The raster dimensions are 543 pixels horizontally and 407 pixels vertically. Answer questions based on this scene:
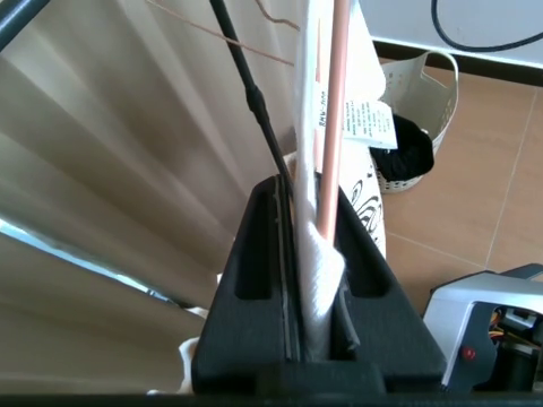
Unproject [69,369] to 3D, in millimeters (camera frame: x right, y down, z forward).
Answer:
(-453, 372, 807)

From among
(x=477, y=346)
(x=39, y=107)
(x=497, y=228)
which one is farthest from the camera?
(x=497, y=228)

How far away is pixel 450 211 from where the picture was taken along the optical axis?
53.17 inches

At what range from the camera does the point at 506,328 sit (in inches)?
38.77

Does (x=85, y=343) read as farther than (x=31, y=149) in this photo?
Yes

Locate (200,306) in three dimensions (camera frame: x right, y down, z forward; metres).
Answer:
(-0.251, 0.367, 1.294)

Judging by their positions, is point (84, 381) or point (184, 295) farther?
point (184, 295)

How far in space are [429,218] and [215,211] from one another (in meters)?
0.792

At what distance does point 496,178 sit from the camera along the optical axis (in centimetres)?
136.2

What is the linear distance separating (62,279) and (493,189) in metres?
1.403

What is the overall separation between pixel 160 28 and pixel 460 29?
4.231 ft

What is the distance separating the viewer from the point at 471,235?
129.4 centimetres

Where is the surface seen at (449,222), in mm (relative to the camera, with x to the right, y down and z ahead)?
(652, 68, 1335)

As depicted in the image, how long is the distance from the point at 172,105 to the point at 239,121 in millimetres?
267

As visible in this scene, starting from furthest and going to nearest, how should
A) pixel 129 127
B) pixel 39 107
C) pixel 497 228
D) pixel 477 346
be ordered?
pixel 497 228
pixel 477 346
pixel 129 127
pixel 39 107

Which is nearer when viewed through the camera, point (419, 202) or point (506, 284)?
point (506, 284)

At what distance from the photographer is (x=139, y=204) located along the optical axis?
0.838 meters

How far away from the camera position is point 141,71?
0.691m

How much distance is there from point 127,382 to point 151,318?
20.3 centimetres

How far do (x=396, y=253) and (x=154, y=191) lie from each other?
889mm

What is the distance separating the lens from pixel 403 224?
1372mm

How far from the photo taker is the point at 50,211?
2.098 ft

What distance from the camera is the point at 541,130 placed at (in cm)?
139.1
